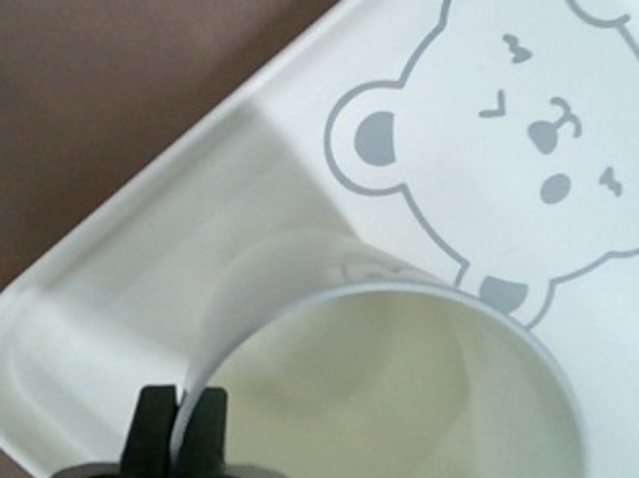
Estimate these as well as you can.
> Tell me how far it is between point (426,173) and point (361,19). (Unit: cm) A rough figure will do.
5
> Determine the distance from point (251,88) to point (281,239). (Unit: cm) A rough figure will do.
4
> Checking: how far is the tray @ (186,257) from my camera right now? (Unit: cm) A rough figure will do.
21
